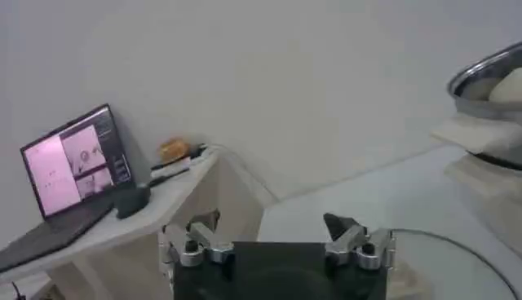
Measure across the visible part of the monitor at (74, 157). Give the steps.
Actual span ≈ 23.5 cm
Endpoints: (62, 126), (90, 198)
Apparent span = √((90 - 62)² + (198 - 126)²) = 77 px
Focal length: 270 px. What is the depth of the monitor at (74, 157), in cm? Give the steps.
Depth = focal length · actual span / apparent span = 270 · 23.5 / 77 = 82.4 cm
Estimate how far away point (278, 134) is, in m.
0.71
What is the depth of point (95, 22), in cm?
70.1
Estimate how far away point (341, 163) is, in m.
0.70
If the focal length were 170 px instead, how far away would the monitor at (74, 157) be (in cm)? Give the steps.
Depth = focal length · actual span / apparent span = 170 · 23.5 / 77 = 51.9 cm
